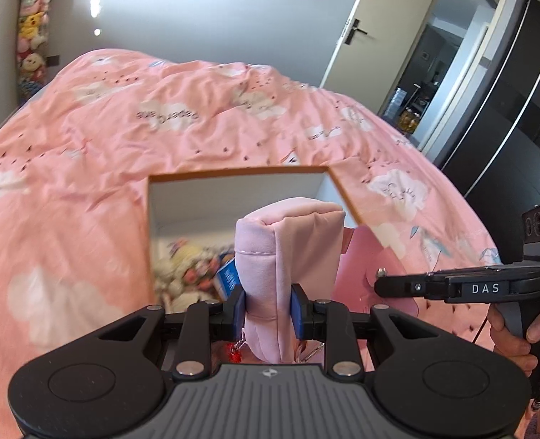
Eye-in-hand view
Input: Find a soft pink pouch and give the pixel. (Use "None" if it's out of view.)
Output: (x=286, y=253)
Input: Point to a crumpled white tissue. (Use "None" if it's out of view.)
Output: None
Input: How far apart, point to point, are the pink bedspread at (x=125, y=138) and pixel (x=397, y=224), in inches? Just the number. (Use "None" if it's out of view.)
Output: 24.0
